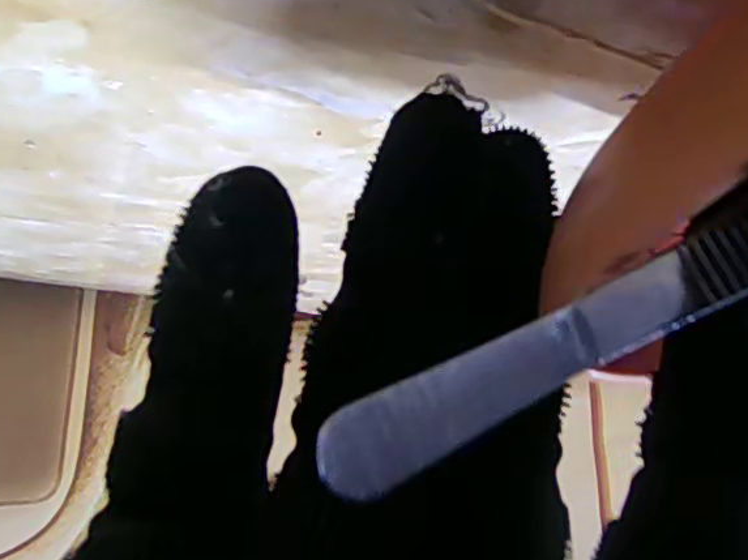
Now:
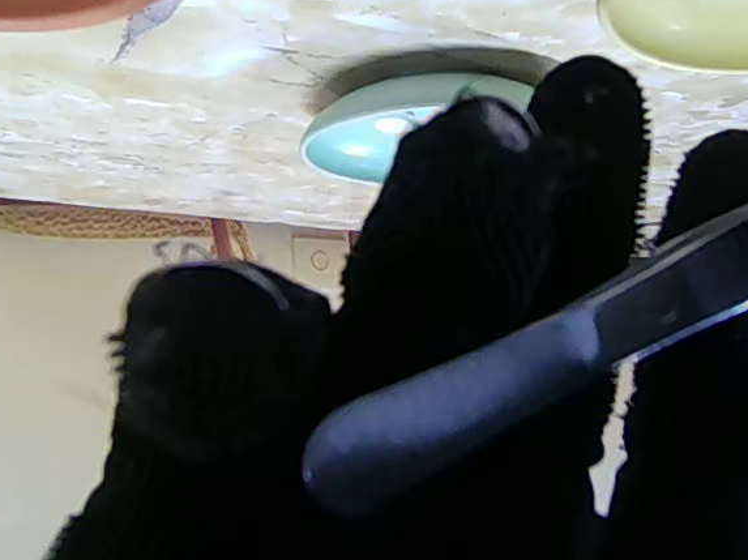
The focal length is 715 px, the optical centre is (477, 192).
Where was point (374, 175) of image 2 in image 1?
hidden
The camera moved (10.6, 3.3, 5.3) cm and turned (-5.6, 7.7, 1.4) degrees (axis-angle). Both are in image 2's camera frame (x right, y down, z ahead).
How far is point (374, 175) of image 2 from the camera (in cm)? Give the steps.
Same point in image 1: hidden, so can't triangulate
Depth by eye ≈ 29.0 cm
